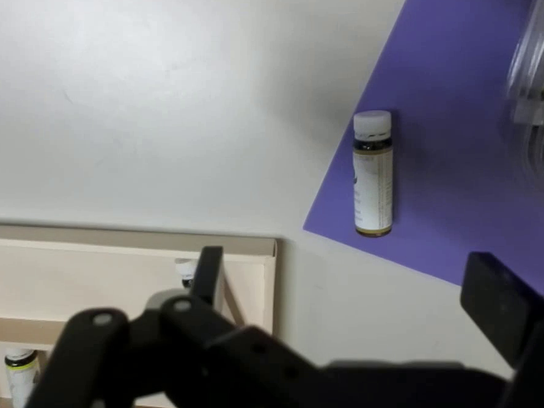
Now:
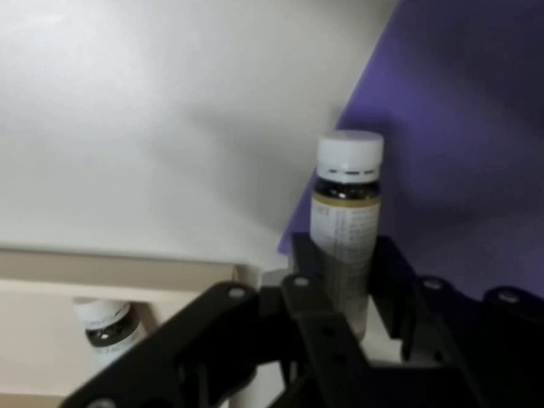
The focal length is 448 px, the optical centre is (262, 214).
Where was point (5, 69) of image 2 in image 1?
[136, 122]
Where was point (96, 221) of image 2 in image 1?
[188, 211]
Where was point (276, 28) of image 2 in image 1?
[297, 90]
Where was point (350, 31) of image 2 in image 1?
[343, 89]
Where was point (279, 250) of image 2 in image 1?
[304, 226]
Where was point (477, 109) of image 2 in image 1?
[431, 133]
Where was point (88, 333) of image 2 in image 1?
[184, 281]
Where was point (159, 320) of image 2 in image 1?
[228, 275]
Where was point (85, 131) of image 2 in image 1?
[182, 156]
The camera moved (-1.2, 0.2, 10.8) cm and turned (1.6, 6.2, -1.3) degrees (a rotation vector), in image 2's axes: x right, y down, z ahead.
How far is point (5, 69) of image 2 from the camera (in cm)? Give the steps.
Same point in image 1: (136, 122)
Lens distortion: small
Corrected for the turn = (136, 122) rotated by (-1.6, -6.2, 1.3) degrees = (85, 128)
Shift in x = 85 − 5 = 80 px
Pixels from centre = 85 − 262 = -177 px
Depth = (focal length × move right − pixels from centre × move ahead) ÷ shift = (448 × (-1.2) − (-177) × 10.8) ÷ 80 = (-537.6 − (-1911.6)) ÷ 80 = 1374 ÷ 80 = 17.2 cm
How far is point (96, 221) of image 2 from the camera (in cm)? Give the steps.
Same point in image 1: (188, 211)
Lens distortion: small
Corrected for the turn = (188, 211) rotated by (-1.6, -6.2, 1.3) degrees = (137, 221)
Shift in x = 137 − 96 = 41 px
Pixels from centre = 137 − 262 = -125 px
Depth = (focal length × move right − pixels from centre × move ahead) ÷ shift = (448 × (-1.2) − (-125) × 10.8) ÷ 41 = (-537.6 − (-1350)) ÷ 41 = 812.4 ÷ 41 = 19.8 cm
